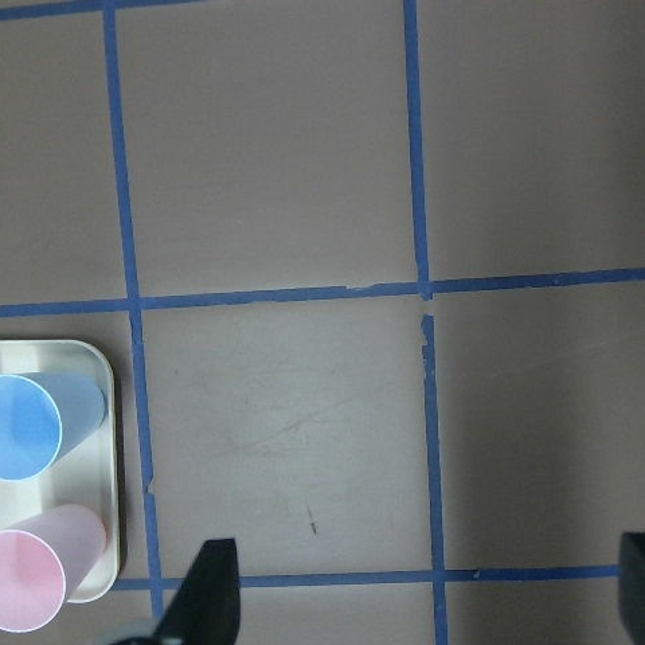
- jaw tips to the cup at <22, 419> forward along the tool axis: 0.317 metres
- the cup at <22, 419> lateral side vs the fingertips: left
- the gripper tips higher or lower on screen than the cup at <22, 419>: lower
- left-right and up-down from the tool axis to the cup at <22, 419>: 0.287 metres to the left, then 0.050 metres down
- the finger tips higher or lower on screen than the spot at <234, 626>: higher
